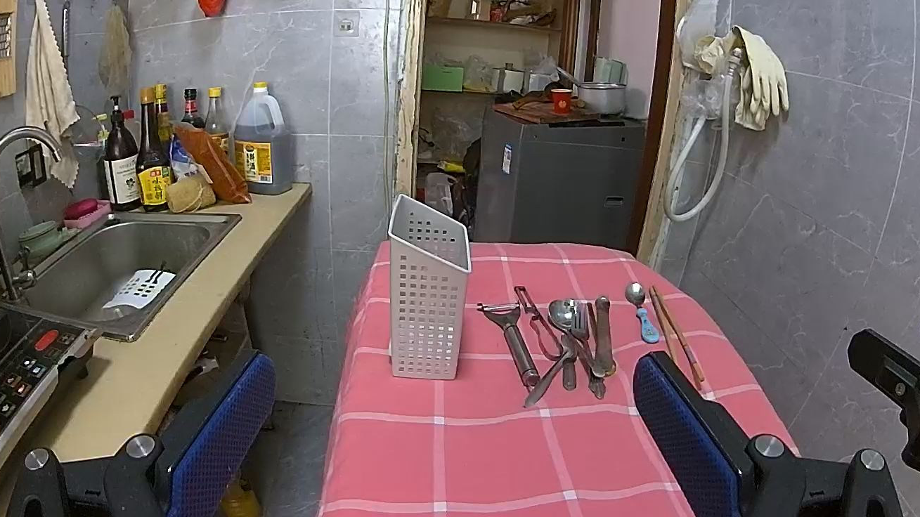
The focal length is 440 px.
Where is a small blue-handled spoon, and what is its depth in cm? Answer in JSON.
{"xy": [643, 314], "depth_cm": 55.3}
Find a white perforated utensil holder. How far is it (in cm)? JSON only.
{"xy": [429, 296], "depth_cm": 40.1}
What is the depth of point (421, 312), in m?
0.410
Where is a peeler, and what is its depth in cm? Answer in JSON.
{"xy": [513, 335], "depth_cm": 51.1}
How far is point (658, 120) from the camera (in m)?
1.089
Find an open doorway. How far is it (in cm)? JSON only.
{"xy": [533, 57], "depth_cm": 211.2}
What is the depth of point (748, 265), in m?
0.882
